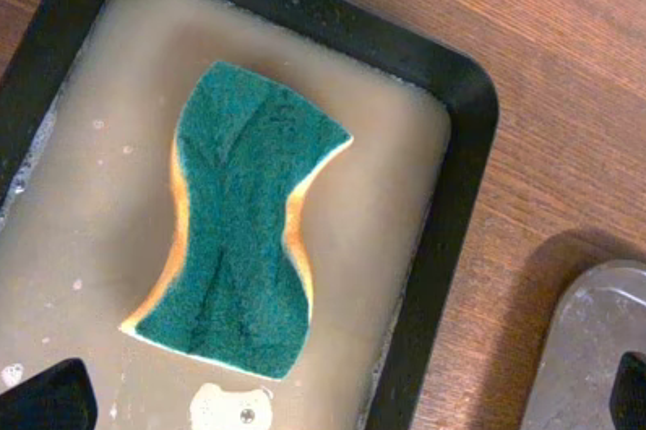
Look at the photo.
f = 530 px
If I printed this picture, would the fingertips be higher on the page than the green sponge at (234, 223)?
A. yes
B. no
B
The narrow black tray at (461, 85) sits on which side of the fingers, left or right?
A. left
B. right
B
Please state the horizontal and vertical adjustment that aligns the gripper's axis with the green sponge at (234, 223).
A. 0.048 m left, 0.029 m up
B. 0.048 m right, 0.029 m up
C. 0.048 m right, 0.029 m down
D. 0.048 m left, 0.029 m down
D
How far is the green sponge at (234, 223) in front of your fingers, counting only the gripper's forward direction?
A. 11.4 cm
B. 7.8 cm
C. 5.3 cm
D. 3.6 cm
A
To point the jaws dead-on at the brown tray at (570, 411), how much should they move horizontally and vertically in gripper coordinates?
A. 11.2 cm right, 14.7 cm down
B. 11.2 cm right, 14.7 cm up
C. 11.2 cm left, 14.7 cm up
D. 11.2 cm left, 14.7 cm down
A
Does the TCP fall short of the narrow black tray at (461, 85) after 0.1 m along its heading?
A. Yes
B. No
A
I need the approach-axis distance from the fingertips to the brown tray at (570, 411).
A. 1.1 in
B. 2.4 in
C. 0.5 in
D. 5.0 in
D
